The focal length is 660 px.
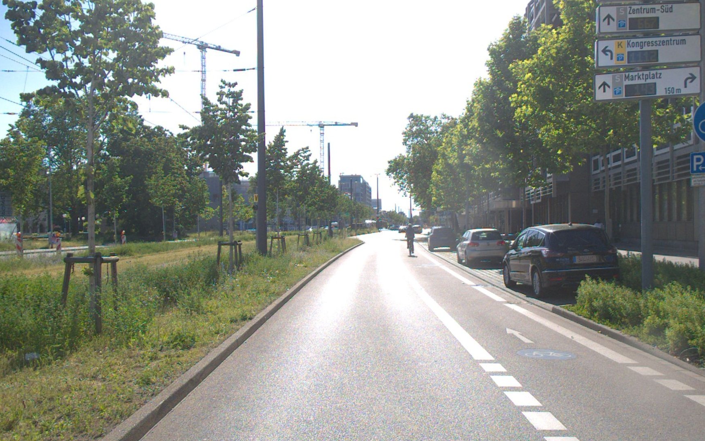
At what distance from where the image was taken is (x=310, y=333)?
981cm

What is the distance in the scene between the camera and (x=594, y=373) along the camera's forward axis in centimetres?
722

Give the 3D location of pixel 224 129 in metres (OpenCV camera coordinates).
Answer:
(-3.60, -2.43, 18.63)

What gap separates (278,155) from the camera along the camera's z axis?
29.9 m

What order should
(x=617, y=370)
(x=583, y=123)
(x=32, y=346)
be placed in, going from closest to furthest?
1. (x=617, y=370)
2. (x=32, y=346)
3. (x=583, y=123)

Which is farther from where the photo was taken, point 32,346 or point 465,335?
point 465,335

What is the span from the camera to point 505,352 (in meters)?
8.42

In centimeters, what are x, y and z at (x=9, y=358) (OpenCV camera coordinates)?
(-400, 154, 776)

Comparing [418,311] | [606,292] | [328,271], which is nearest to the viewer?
[606,292]

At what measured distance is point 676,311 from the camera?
9153 millimetres

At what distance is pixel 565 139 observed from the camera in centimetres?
2002

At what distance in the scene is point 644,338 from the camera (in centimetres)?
924

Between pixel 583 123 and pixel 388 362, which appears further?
pixel 583 123

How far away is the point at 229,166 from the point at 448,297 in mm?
7563

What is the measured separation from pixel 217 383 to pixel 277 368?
906 millimetres

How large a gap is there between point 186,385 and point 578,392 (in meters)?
3.70

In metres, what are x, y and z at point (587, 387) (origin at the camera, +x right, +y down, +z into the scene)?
(2.38, 1.61, 6.60)

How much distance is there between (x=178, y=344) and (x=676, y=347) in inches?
255

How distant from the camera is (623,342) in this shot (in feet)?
30.7

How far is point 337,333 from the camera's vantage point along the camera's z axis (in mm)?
9883

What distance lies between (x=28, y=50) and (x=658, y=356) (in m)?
8.76

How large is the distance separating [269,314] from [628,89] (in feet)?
24.6

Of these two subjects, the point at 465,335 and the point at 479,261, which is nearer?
the point at 465,335
